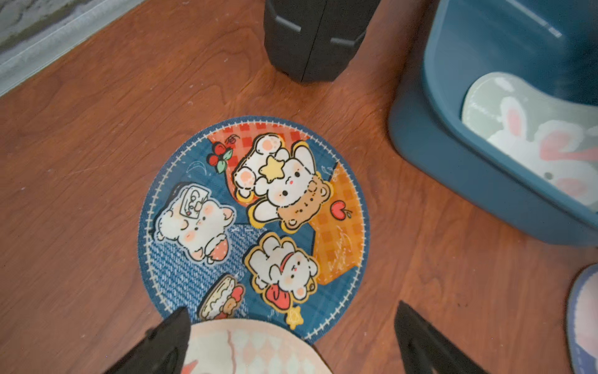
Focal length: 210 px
(1) Tell me whether the blue cartoon coaster at (254, 238) is left or right of the end effector. Format: JSON
Solution: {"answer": "left"}
(2) Along the direction of approach, how far does the blue cartoon coaster at (254, 238) lie ahead of the tips? Answer in centimetres. Format: JSON
Solution: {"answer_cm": 7}
